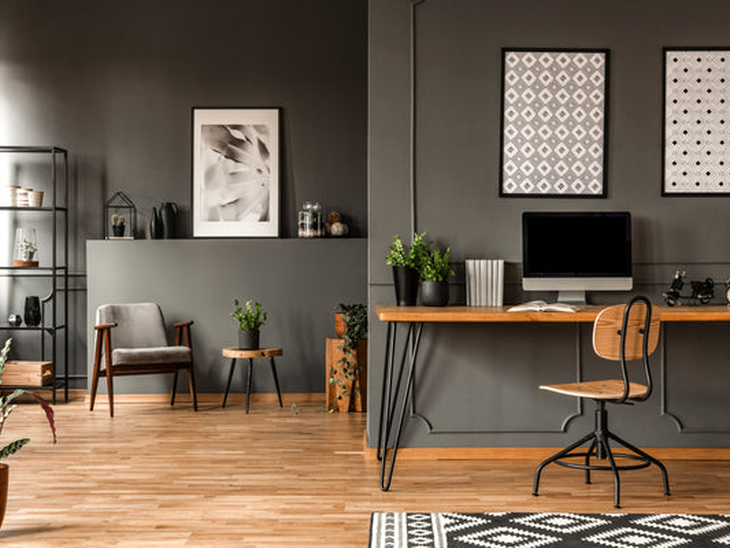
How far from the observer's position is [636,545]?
3.09 metres

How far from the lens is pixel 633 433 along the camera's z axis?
15.1 feet

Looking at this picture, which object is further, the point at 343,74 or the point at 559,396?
the point at 343,74

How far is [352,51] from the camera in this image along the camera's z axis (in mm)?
7000

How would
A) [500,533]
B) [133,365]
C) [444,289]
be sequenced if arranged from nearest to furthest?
[500,533], [444,289], [133,365]

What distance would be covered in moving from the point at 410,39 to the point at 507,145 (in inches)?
32.1

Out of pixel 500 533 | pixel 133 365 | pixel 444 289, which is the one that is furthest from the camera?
pixel 133 365

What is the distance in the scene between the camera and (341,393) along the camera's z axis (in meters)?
6.18

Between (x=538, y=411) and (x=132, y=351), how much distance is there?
121 inches

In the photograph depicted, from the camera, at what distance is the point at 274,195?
689cm

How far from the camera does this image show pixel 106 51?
6.92 m

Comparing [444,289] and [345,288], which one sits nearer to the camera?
[444,289]

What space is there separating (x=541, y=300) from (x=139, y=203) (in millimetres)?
3917

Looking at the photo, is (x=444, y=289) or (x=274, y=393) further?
(x=274, y=393)

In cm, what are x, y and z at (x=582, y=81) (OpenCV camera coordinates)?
(123, -109, 456)

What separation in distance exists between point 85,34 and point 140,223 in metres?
1.68

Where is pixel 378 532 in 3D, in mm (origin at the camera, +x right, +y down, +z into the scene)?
(55, 1035, 3234)

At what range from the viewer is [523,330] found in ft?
15.0

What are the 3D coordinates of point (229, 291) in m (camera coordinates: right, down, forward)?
(-1.13, 0.14, 6.71)

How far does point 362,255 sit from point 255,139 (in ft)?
4.49

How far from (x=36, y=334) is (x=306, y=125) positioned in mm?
2923

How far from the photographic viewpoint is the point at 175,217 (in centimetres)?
691

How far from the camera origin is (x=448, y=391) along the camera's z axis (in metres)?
4.58
